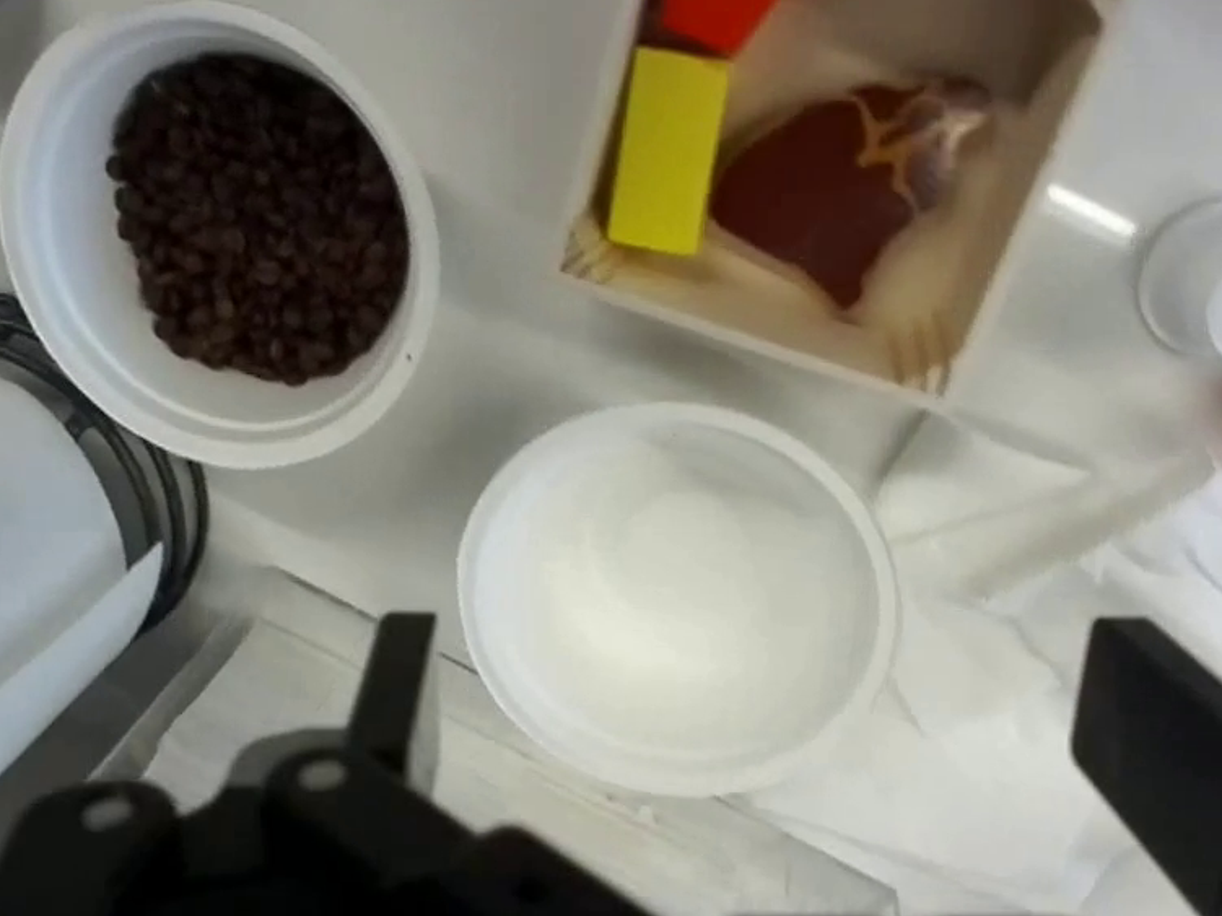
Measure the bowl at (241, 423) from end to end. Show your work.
True span ≈ 15.0 cm
Opposite edges: (168, 5), (270, 466)
Span in the image = sqrt((270 - 168)^2 + (466 - 5)^2) = 472 px
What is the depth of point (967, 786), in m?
0.472
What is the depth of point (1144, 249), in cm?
38.8
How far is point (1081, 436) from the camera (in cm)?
41.5
